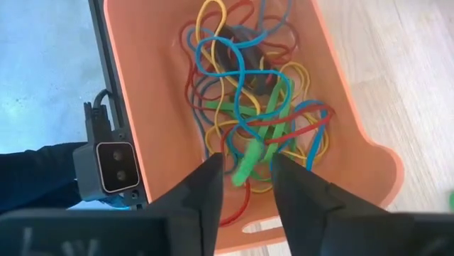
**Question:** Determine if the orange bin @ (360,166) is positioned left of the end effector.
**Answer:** no

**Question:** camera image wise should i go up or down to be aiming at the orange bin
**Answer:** It has to go down to point at the orange bin.

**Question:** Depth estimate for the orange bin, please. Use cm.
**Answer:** Close to 14.6 cm.

